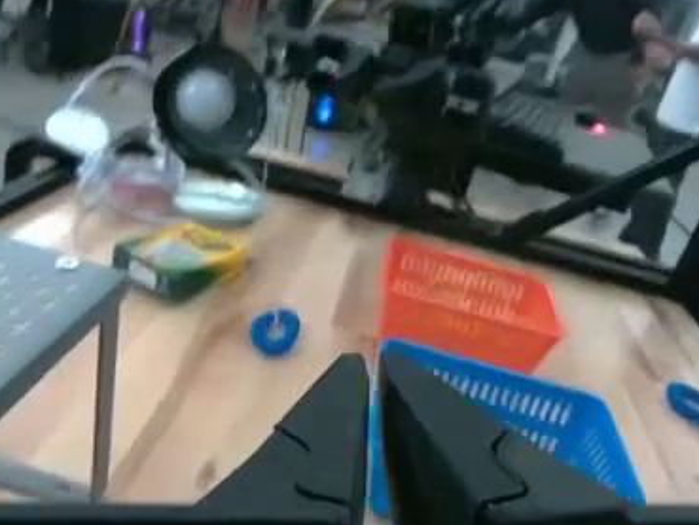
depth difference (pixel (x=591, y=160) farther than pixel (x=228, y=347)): 0.663 meters
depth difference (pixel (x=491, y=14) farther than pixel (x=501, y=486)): 0.591 meters
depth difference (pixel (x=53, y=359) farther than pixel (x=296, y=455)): 0.135 meters
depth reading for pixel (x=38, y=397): 0.355 meters
